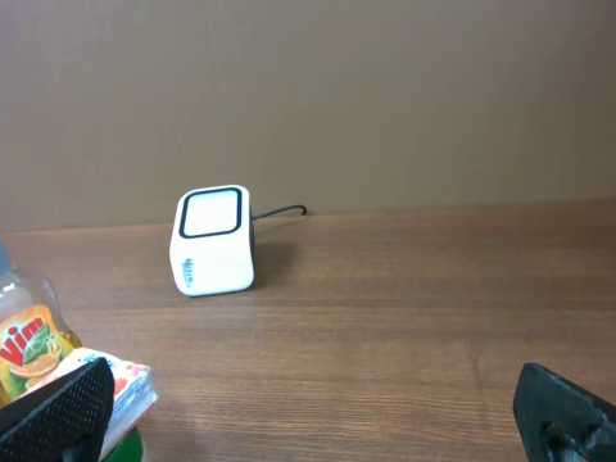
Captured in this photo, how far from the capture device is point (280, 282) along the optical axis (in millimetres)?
477

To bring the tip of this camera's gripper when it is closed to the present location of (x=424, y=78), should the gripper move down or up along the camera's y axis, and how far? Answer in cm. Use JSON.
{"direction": "up", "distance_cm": 23.0}

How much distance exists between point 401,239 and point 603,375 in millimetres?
268

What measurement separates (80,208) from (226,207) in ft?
1.144

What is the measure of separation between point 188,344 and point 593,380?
341 mm

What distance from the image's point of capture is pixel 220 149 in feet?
2.019

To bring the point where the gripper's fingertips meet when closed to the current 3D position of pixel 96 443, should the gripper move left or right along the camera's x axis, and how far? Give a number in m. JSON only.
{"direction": "left", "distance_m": 0.046}

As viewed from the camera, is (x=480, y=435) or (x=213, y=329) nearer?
(x=480, y=435)

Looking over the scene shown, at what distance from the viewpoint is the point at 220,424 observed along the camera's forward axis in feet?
1.024

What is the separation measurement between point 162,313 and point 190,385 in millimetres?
122

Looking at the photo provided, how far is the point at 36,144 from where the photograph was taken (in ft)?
2.140

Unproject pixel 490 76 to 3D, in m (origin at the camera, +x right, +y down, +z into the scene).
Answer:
(0.231, -0.195, 0.518)

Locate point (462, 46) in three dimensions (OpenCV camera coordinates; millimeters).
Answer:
(191, -227, 506)

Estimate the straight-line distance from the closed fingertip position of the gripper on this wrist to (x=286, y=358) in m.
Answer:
0.283

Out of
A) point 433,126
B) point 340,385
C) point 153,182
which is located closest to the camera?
point 340,385

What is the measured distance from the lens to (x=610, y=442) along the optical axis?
0.065 meters

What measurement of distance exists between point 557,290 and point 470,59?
11.66 inches

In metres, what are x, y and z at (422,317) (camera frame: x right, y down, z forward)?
(0.109, 0.082, 0.393)

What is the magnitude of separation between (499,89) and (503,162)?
100mm

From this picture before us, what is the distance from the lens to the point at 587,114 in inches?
20.61

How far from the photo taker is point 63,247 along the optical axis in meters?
0.642

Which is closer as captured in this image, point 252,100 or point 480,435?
point 480,435

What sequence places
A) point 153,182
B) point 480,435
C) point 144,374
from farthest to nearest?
point 153,182
point 480,435
point 144,374

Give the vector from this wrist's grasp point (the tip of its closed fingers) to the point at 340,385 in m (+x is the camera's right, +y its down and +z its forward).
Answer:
(0.025, 0.089, 0.237)

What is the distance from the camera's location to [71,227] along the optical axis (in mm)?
714

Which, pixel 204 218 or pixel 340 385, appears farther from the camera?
pixel 204 218

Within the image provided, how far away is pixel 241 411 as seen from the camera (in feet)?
1.051
